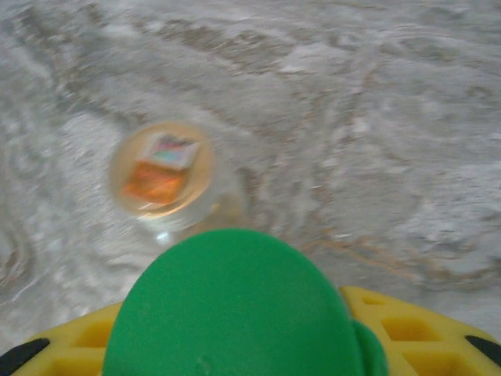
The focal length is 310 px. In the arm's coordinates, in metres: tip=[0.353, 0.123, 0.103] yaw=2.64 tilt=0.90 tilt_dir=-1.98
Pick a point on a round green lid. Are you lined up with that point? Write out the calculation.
Round green lid: pixel (235, 305)
Spot straight below the gripper: (255, 304)
Offset right in the picture ≈ 0.001 m
Offset up in the picture ≈ -0.004 m
Picture right, in the arm's axes = (cos(yaw), sin(yaw)) = (cos(2.64), sin(2.64)) = (-0.877, 0.481)
Picture up, in the arm's axes = (-sin(yaw), cos(yaw)) = (-0.481, -0.877)
Move = offset right · picture right + offset up · picture up = 0.001 · (-0.877, 0.481) + (-0.004) · (-0.481, -0.877) = (0.001, 0.004) m
New position = tip + move = (0.353, 0.123) + (0.001, 0.004) = (0.354, 0.127) m
Distance to move = √(0.001² + 0.004²) = 0.004 m
Lined up (within 0.02 m)? 0.004 < 0.02, so yes
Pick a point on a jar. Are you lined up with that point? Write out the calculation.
Jar: pixel (160, 176)
Spot straight below the gripper: (255, 304)
Offset right in the picture ≈ -0.030 m
Offset up in the picture ≈ 0.040 m
Picture right, in the arm's axes = (cos(yaw), sin(yaw)) = (cos(2.64), sin(2.64)) = (-0.877, 0.481)
Picture up, in the arm's axes = (-sin(yaw), cos(yaw)) = (-0.481, -0.877)
Move = offset right · picture right + offset up · picture up = -0.030 · (-0.877, 0.481) + 0.040 · (-0.481, -0.877) = (0.007, -0.050) m
New position = tip + move = (0.353, 0.123) + (0.007, -0.050) = (0.360, 0.073) m
Distance to move = √(0.007² + (-0.050)²) = 0.050 m
Lined up (within 0.02 m)? 0.050 ≥ 0.02, so no
